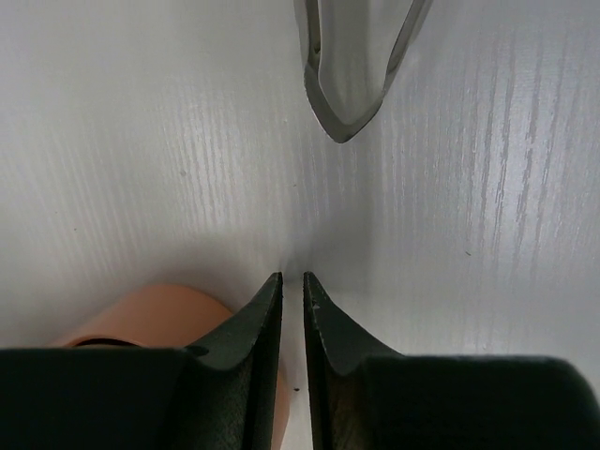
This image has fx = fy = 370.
Query: What's the range from the camera to point <93, 98> in mm? Answer in a sentence.
Result: The camera sees point <93, 98> at a depth of 140 millimeters.
Query: What's the camera's distance to point <162, 367> in mm? Answer in a sentence.
Result: The estimated depth of point <162, 367> from the camera is 33 millimeters.
Query: Point <468, 426> vs point <403, 278>, which is nearer the lens? Answer in a sentence.
Result: Of point <468, 426> and point <403, 278>, the one in front from the camera's view is point <468, 426>.
